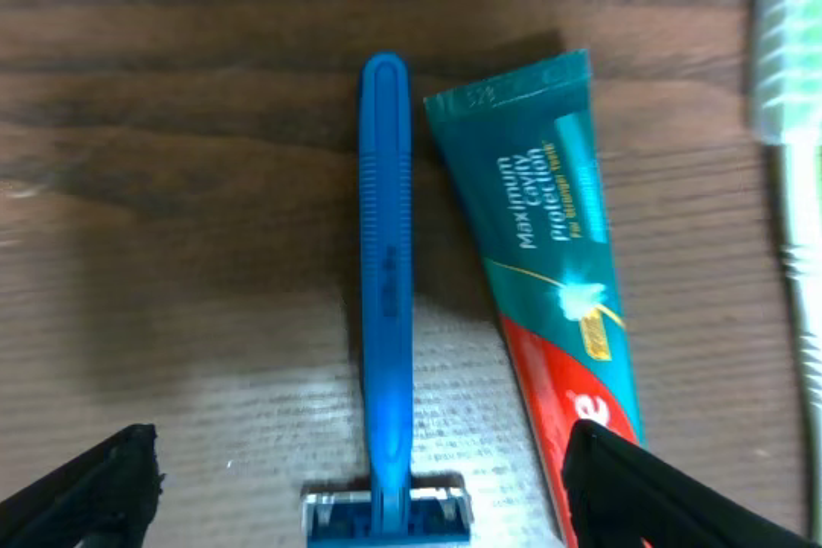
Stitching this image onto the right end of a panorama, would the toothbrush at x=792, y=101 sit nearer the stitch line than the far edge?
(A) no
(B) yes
A
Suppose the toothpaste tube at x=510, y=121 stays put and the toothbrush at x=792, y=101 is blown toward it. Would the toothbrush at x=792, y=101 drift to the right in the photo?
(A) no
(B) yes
A
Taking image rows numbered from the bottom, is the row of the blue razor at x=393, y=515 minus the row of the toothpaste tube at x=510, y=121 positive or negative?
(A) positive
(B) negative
B
